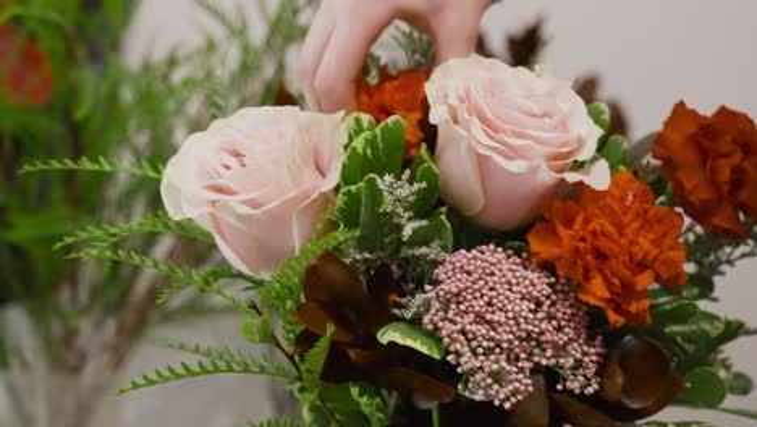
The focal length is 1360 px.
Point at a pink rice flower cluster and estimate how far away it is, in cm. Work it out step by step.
Pixel: (510, 325)
Edges: (435, 277), (597, 384)
Apparent size = √((597 − 435)² + (384 − 277)²) = 194 px
Physical size ≈ 7.0 cm
Distance = focal length × physical size ÷ apparent size = 1360 × 7.0 ÷ 194 = 49.1 cm
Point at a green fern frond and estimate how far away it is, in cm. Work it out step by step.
Pixel: (172, 272)
Edges: (70, 254), (256, 314)
Apparent size = √((256 − 70)² + (314 − 254)²) = 195 px
Physical size ≈ 7.6 cm
Distance = focal length × physical size ÷ apparent size = 1360 × 7.6 ÷ 195 = 53.0 cm
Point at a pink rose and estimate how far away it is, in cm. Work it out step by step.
Pixel: (257, 181)
Edges: (177, 219), (345, 133)
Apparent size = √((345 − 177)² + (219 − 133)²) = 189 px
Physical size ≈ 7.2 cm
Distance = focal length × physical size ÷ apparent size = 1360 × 7.2 ÷ 189 = 51.8 cm
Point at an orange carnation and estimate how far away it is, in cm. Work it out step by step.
Pixel: (613, 246)
Edges: (544, 214), (685, 280)
Apparent size = √((685 − 544)² + (280 − 214)²) = 156 px
Physical size ≈ 5.7 cm
Distance = focal length × physical size ÷ apparent size = 1360 × 5.7 ÷ 156 = 49.7 cm
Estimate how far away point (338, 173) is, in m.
0.52
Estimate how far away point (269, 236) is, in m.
0.53
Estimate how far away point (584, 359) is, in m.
0.50
